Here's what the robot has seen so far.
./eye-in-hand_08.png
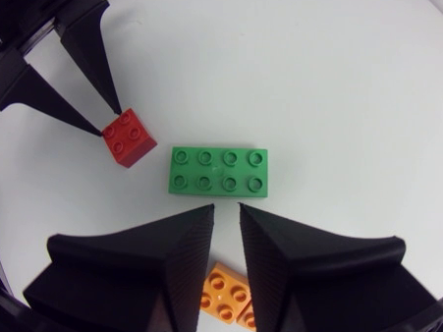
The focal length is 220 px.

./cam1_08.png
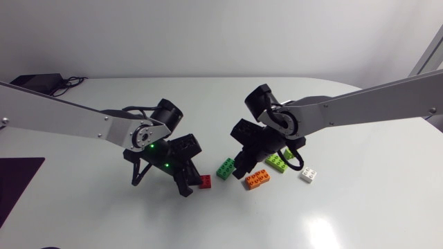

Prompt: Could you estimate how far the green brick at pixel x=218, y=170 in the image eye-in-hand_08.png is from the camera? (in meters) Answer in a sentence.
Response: Its depth is about 0.142 m.

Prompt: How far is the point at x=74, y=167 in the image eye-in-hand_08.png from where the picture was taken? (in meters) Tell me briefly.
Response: 0.171 m or so.

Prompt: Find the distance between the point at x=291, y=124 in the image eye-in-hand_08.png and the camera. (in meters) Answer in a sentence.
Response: The point at x=291, y=124 in the image eye-in-hand_08.png sits about 0.166 m away.

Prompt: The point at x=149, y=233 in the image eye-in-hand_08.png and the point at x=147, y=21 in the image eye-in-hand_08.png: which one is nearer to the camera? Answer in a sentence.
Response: The point at x=149, y=233 in the image eye-in-hand_08.png is the nearer one.

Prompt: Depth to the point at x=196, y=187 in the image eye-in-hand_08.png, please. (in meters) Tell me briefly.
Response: Somewhere near 0.140 m.

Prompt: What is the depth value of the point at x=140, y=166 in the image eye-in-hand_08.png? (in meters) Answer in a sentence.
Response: It's 0.166 m away.

